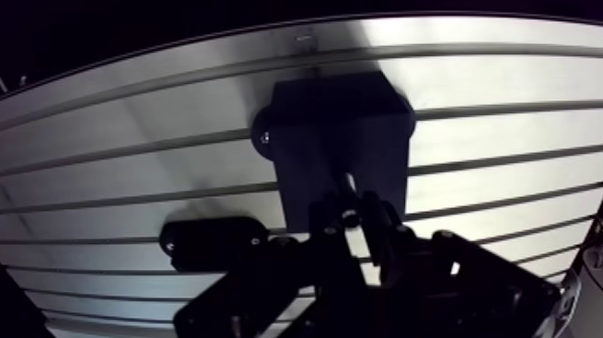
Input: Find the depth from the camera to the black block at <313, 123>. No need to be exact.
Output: 178 millimeters.
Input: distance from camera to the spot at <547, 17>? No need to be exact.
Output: 206 millimeters.
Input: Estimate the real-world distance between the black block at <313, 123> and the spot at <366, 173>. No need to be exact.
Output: 42 millimeters.
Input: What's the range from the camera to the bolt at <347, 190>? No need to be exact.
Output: 185 millimeters.
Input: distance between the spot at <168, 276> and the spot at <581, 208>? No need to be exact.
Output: 473 millimeters.
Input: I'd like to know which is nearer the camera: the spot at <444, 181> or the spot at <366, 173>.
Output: The spot at <366, 173>.
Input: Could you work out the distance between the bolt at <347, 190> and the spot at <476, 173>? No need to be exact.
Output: 160 millimeters.
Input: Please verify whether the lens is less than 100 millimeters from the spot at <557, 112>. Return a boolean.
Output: False
